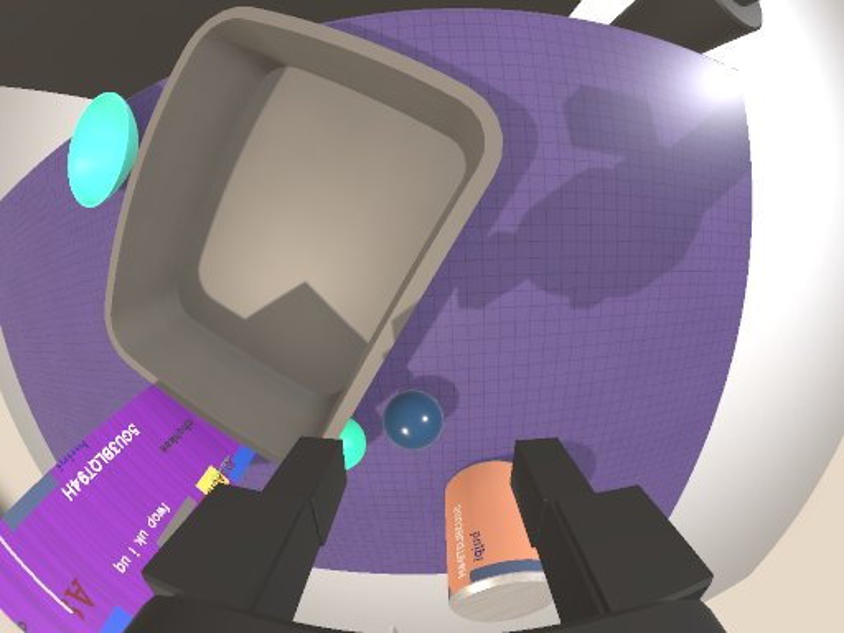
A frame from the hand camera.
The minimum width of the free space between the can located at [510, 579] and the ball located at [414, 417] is 5.1 cm.
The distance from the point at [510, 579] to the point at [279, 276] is 22.7 cm.
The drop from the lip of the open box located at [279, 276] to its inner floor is 6.9 cm.
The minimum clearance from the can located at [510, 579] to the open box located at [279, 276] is 10.7 cm.
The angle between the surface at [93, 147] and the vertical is 40 deg.
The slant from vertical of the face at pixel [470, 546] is 0 deg.
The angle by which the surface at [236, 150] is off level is 1 deg.
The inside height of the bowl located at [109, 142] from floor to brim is 3.2 cm.
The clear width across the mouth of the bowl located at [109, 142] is 8.4 cm.
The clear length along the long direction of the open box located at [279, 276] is 18.6 cm.
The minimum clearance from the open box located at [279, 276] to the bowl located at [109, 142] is 5.8 cm.
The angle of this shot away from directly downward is 18 deg.
